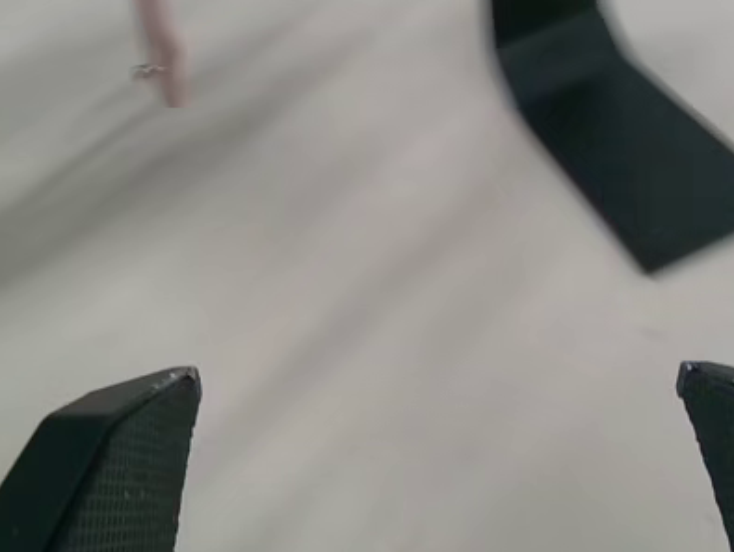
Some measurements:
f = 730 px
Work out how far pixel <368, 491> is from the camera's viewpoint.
8.6 inches.
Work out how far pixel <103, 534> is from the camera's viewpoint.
2.7 inches.
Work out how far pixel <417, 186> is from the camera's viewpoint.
11.4 inches.
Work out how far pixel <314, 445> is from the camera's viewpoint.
9.2 inches.
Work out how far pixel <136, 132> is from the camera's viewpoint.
13.9 inches.
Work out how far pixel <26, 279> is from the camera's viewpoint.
12.1 inches.
